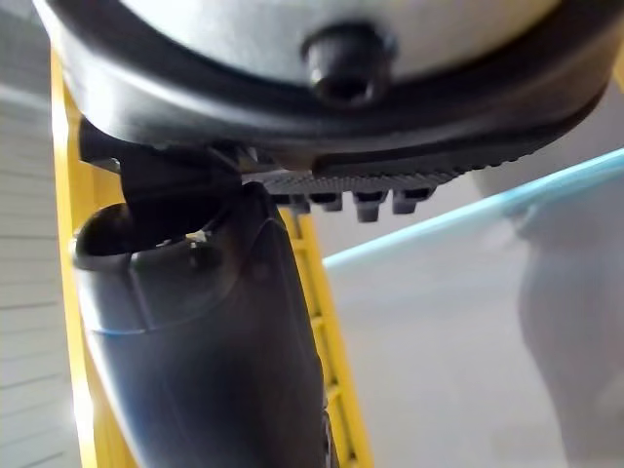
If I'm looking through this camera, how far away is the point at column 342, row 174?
82 millimetres
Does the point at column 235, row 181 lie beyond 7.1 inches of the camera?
no
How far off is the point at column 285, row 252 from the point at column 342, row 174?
27 millimetres
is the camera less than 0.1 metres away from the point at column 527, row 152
yes
